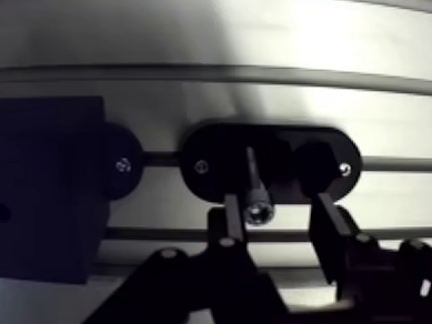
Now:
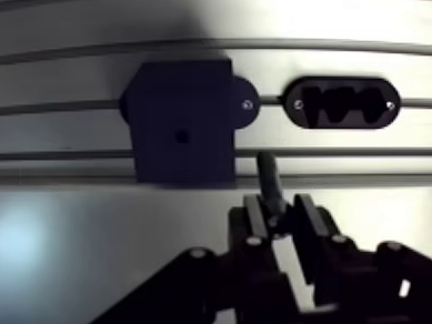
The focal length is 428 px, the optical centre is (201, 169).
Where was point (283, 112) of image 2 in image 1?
[181, 177]
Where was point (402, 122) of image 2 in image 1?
[363, 193]
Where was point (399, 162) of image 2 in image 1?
hidden
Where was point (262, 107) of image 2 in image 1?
[148, 168]
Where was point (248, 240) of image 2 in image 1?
on the gripper
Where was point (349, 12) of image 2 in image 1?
[282, 25]
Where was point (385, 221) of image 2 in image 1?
out of view
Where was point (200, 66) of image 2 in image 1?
[53, 104]
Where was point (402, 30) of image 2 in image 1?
[364, 54]
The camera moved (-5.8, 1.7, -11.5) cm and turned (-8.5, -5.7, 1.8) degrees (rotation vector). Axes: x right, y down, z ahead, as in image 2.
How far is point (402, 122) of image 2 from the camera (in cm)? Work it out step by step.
Same point in image 1: (363, 193)
Lens distortion: too large to triangulate
Depth ≈ 35.6 cm
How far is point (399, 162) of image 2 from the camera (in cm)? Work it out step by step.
Same point in image 1: hidden, so can't triangulate
Depth ≈ 37.8 cm
